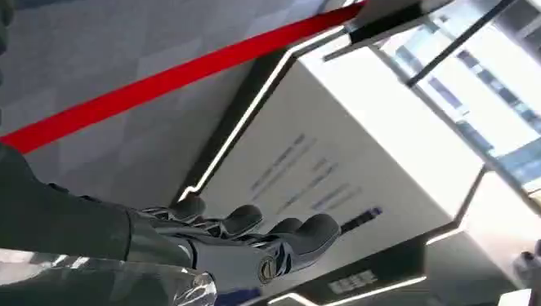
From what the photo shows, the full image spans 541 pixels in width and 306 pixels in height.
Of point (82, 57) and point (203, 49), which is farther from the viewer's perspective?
point (203, 49)

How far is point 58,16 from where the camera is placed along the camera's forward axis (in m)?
1.391

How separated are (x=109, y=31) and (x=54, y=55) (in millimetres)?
302

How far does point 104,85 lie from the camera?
6.785ft

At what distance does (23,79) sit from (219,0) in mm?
1319

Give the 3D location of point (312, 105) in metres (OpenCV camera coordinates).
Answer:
(0.406, -0.470, 3.523)

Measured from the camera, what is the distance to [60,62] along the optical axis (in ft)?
5.314

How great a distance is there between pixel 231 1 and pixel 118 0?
1.027m

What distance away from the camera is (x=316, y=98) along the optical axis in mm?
3465

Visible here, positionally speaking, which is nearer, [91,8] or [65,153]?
[91,8]

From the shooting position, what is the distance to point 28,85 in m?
1.562

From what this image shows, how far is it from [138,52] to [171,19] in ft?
0.928

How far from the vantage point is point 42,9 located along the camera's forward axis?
1301 mm

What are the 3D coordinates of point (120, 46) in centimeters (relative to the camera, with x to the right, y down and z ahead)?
(-84.5, -59.8, 190.1)

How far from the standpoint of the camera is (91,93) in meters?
2.028

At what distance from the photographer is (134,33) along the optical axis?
189.1cm

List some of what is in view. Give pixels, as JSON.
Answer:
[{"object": "white kiosk", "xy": [350, 161]}, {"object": "red strip", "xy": [163, 86]}]
